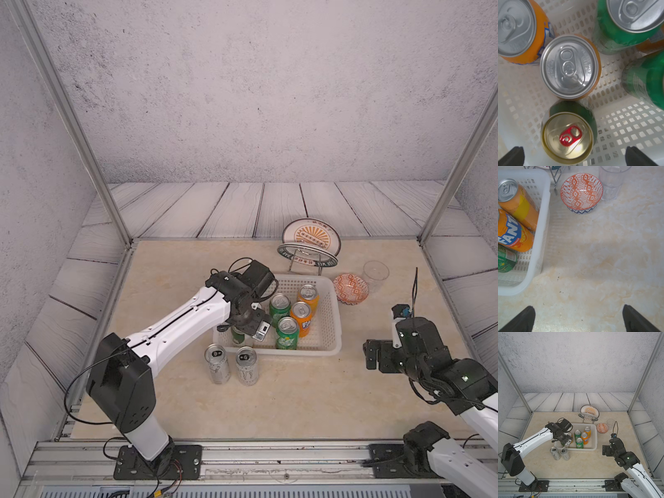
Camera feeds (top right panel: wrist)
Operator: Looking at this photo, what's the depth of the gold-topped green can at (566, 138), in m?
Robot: Its depth is about 0.109m.
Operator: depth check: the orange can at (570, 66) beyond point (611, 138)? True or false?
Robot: False
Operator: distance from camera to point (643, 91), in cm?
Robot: About 13.2cm.
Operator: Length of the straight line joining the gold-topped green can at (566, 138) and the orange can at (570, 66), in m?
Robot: Roughly 0.067m in a straight line.
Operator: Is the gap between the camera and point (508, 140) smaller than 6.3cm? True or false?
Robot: False
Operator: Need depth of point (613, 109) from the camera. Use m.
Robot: About 0.218m.
